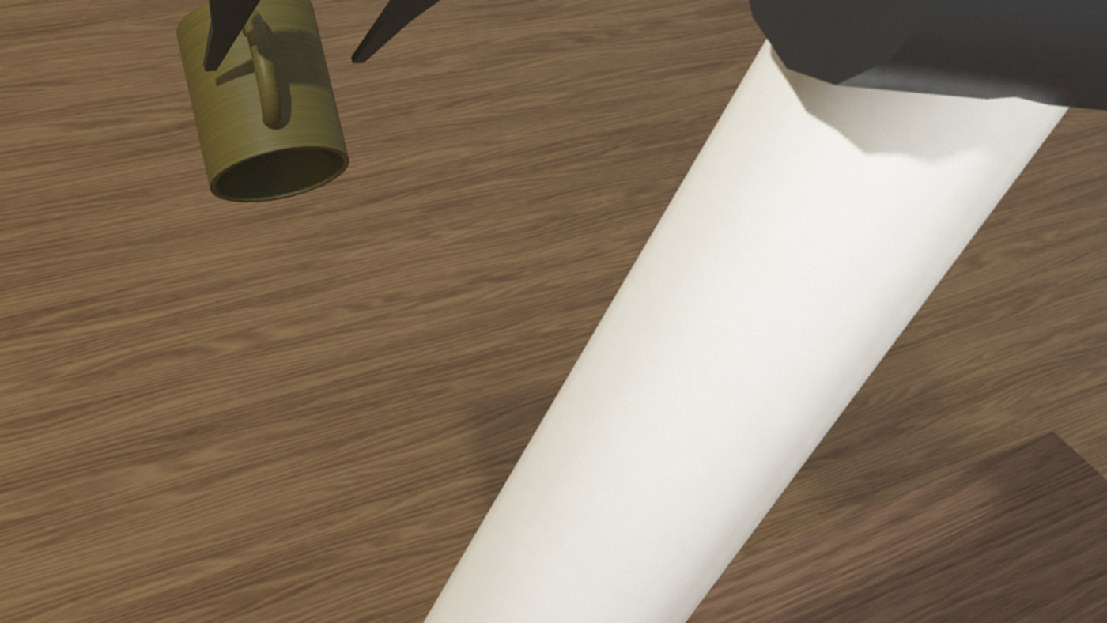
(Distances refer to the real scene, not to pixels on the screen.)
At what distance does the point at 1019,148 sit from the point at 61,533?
171.6 centimetres

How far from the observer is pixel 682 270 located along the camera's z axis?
0.627 m

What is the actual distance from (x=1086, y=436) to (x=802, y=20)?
244.9 centimetres

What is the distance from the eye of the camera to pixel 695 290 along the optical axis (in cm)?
62.5

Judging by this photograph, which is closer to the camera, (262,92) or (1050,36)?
(1050,36)

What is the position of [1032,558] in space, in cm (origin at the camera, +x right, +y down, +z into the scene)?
(29.5, 15.2, 129.2)

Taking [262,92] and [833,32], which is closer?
[833,32]

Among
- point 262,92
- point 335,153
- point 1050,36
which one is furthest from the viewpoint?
point 335,153

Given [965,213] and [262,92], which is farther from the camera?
[262,92]

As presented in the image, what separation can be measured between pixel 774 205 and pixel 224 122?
0.542 m

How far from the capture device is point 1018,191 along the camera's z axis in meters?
3.362

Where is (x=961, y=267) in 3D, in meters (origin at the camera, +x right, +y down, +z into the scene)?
(0.609, -0.065, 3.124)

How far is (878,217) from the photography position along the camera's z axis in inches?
22.83

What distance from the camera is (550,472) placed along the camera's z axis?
70.2cm

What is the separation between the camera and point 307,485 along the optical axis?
231.3 centimetres

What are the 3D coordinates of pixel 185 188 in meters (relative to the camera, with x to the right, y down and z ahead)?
(-0.467, -0.156, 2.657)

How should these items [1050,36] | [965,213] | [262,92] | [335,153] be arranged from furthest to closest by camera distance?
[335,153], [262,92], [965,213], [1050,36]

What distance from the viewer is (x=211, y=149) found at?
108.4 centimetres

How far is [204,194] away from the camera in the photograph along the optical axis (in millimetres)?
2660

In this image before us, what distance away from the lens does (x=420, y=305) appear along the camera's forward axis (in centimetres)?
262.8

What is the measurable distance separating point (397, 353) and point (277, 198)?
4.625ft

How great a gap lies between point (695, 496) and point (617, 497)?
2.7 centimetres

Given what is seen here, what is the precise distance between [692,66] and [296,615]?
1.452 m
